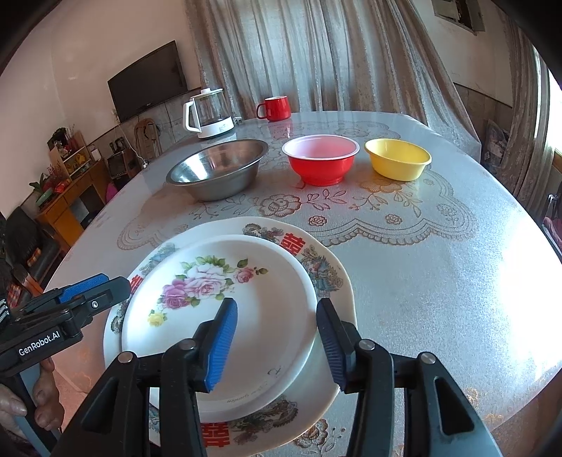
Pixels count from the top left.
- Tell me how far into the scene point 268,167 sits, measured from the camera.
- ~0.384 m
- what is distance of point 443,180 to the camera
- ~0.282 m
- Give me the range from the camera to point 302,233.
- ~0.176 m
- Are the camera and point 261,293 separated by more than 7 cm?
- Yep
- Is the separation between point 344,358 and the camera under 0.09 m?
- Yep
